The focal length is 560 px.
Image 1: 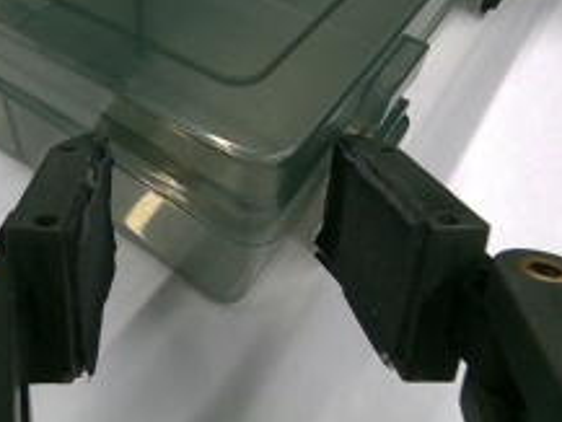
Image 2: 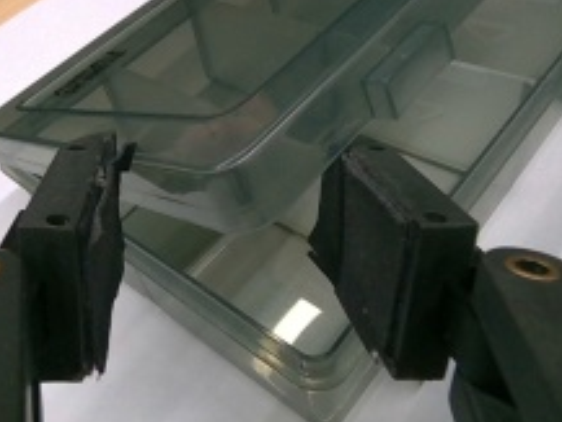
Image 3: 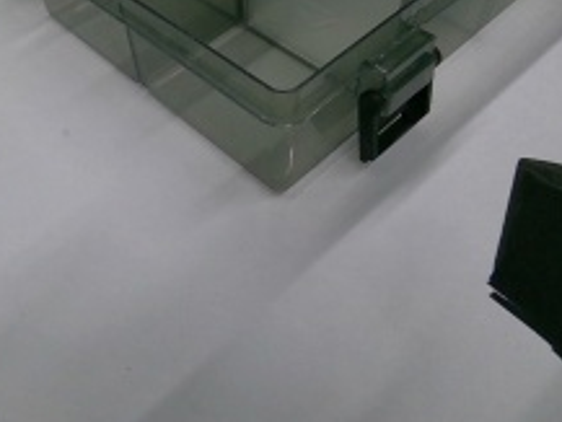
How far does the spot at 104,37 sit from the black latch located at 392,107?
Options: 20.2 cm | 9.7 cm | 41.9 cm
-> 9.7 cm
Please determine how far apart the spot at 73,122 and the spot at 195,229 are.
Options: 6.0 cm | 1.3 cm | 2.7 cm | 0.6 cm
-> 6.0 cm
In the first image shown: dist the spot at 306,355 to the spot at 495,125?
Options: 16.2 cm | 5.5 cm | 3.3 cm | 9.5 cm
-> 9.5 cm
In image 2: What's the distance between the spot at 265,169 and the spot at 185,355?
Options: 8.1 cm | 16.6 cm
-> 8.1 cm
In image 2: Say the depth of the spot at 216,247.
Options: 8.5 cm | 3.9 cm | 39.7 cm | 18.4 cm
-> 18.4 cm
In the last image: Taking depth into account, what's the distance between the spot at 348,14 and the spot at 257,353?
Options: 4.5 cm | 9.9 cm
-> 9.9 cm
